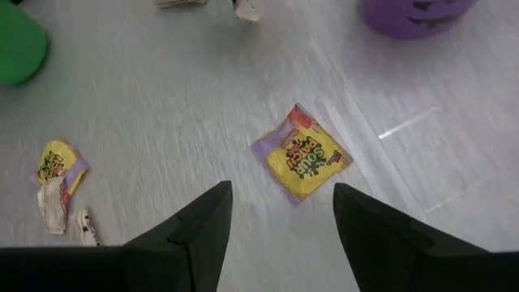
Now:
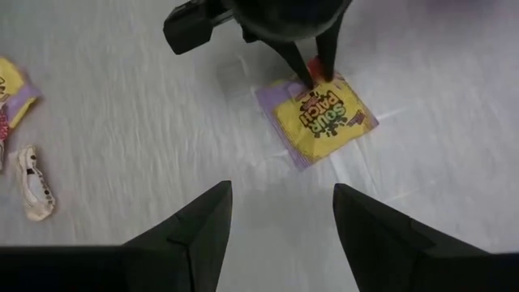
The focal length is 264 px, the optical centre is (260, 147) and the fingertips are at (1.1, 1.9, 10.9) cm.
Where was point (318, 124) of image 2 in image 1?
[301, 167]
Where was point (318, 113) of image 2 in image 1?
[301, 157]
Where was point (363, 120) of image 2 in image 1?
[340, 158]
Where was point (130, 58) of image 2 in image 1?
[151, 128]
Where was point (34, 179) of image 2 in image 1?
[88, 235]
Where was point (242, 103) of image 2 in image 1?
[240, 156]
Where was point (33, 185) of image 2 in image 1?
[88, 240]
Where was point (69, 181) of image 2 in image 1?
[114, 233]
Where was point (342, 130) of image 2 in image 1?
[323, 169]
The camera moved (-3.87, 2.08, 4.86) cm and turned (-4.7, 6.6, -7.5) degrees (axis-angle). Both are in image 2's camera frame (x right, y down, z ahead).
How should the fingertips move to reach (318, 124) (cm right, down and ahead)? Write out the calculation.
Same point in image 1: (301, 167)
Lens distortion: small
Corrected for the turn = (301, 167) rotated by (4.7, -6.6, 7.5) degrees = (269, 148)
Disparity in x = 269 − 318 = -49 px
Pixels from centre = 269 − 260 = 9 px
Depth = (focal length × move right − pixels from centre × move ahead) / disparity = (264 × (-3.87) − 9 × 4.86) / (-49) = (-1021.68 − 43.74) / (-49) = -1065.42 / (-49) = 21.7 cm
Right of the camera = (x − centre x) × depth / focal length = (318 − 260) × 21.7 / 264 = 4.8 cm
Down from the camera = (y − centre y) × depth / focal length = (124 − 147) × 21.7 / 264 = -1.9 cm
From the fingertips = (right, down, depth) − fingertips = (4.8, -1.9, 21.7) − (1.1, 1.9, 10.9) = (3.7, -3.8, 10.8) cm
Would the fingertips close on that exact spot? no
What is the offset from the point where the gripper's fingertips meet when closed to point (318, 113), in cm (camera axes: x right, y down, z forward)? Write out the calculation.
Same point in image 1: (301, 157)
Lens distortion: small
Corrected for the turn = (301, 157) rotated by (4.7, -6.6, 7.5) degrees = (270, 139)
Disparity in x = 270 − 318 = -48 px
Pixels from centre = 270 − 260 = 10 px
Depth = (focal length × move right − pixels from centre × move ahead) / disparity = (264 × (-3.87) − 10 × 4.86) / (-48) = (-1021.68 − 48.6) / (-48) = -1070.28 / (-48) = 22.3 cm
Right of the camera = (x − centre x) × depth / focal length = (318 − 260) × 22.3 / 264 = 4.9 cm
Down from the camera = (y − centre y) × depth / focal length = (113 − 147) × 22.3 / 264 = -2.9 cm
From the fingertips = (right, down, depth) − fingertips = (4.9, -2.9, 22.3) − (1.1, 1.9, 10.9) = (3.8, -4.8, 11.4) cm
Would the fingertips close on that exact spot? no
